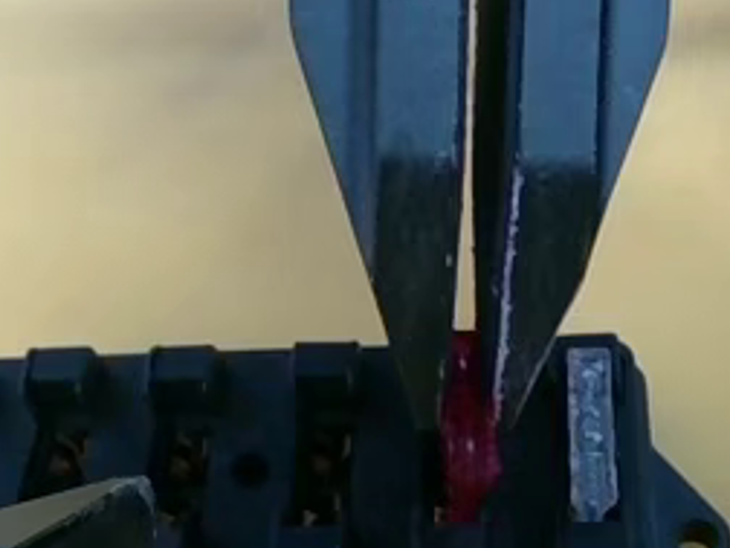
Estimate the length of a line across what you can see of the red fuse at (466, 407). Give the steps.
True span ≈ 2.0 cm
Opposite edges: (461, 331), (475, 519)
Apparent span = √((475 − 461)² + (519 − 331)²) = 189 px
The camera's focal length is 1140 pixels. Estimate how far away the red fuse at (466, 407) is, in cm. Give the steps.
Depth = focal length × true span / apparent span = 1140 × 2.0 / 189 = 12.1 cm
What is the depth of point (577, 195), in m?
0.099
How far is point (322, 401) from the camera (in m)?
0.133
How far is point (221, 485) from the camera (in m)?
0.130
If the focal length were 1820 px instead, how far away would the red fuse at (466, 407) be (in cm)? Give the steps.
Depth = focal length × true span / apparent span = 1820 × 2.0 / 189 = 19.3 cm
